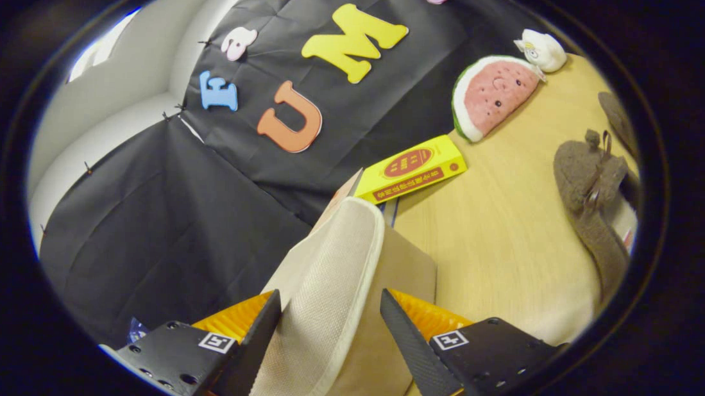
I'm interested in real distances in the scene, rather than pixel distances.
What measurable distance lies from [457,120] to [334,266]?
44.8 cm

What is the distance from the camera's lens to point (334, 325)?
10.5 cm

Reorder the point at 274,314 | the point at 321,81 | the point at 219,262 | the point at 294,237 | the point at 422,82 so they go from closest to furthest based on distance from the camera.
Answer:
the point at 274,314, the point at 422,82, the point at 321,81, the point at 219,262, the point at 294,237

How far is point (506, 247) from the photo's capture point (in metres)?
0.18

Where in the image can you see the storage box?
[410, 273]

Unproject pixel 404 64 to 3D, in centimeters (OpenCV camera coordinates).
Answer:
(19.4, -53.4, 55.6)

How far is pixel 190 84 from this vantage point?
0.83 metres

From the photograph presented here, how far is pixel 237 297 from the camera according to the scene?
2.401ft

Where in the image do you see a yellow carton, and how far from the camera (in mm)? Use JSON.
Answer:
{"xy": [414, 167], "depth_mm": 430}

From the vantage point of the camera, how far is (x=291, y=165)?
0.95m

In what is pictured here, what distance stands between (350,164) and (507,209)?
700 millimetres

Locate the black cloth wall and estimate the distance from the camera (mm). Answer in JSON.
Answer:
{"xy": [176, 222], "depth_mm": 748}

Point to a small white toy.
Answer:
(542, 50)

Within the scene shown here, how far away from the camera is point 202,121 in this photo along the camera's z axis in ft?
3.20

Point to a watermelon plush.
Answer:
(494, 93)

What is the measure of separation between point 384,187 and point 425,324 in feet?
1.22

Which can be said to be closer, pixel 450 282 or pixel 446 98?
pixel 450 282

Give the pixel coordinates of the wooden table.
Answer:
[510, 247]

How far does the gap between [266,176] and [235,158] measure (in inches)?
9.60

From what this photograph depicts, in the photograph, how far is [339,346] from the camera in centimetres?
9.1

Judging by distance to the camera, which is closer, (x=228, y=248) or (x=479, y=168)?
(x=479, y=168)

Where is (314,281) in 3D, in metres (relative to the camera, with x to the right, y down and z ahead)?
(-0.026, 0.068, 0.133)

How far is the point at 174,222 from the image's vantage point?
2.436ft
